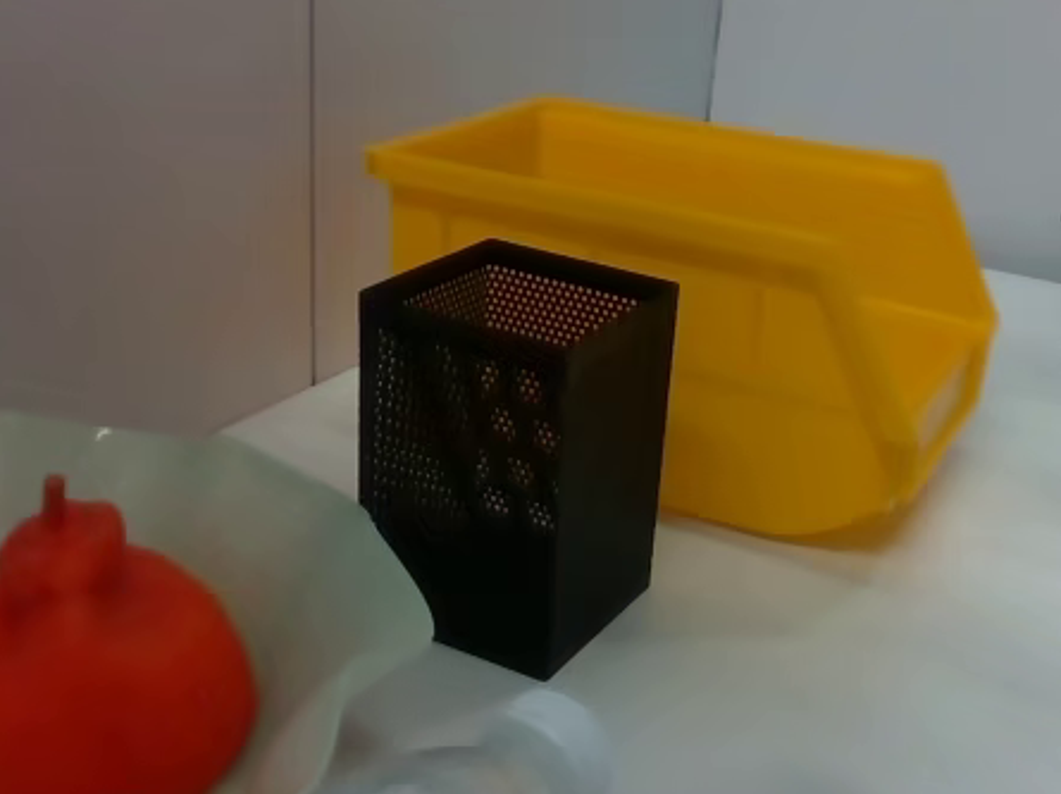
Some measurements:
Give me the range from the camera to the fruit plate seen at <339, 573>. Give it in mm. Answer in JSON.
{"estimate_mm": 398}
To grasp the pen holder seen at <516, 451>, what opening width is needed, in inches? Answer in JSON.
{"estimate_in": 3.7}
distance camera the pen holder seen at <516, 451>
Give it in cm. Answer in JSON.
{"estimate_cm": 41.0}
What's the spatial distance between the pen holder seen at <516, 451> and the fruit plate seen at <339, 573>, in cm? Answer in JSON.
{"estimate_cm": 5.9}
